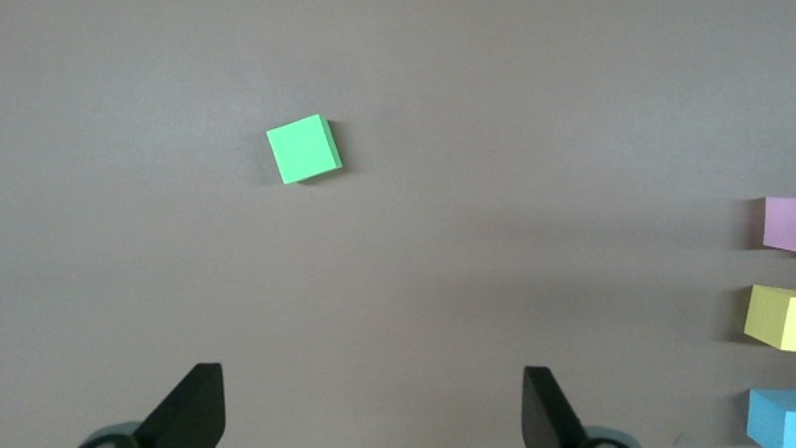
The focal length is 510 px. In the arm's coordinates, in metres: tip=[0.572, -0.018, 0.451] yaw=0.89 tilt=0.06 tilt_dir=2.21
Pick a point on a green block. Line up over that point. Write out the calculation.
Green block: pixel (304, 151)
Where the gripper would land: (391, 242)
Offset right in the image ≈ -0.091 m
Offset up in the image ≈ 0.108 m
Image right, in the arm's axes = (cos(yaw), sin(yaw)) = (cos(0.89), sin(0.89)) = (0.629, 0.777)
Image up, in the arm's axes = (-sin(yaw), cos(yaw)) = (-0.777, 0.629)
Move = offset right * image right + offset up * image up = -0.091 * (0.629, 0.777) + 0.108 * (-0.777, 0.629) = (-0.141, -0.003) m
Target = tip + move = (0.572, -0.018) + (-0.141, -0.003) = (0.431, -0.021) m
Distance to move = sqrt((-0.141)^2 + (-0.003)^2) = 0.141 m
Lined up before moving (within 0.02 m)? 0.141 >= 0.02, so no
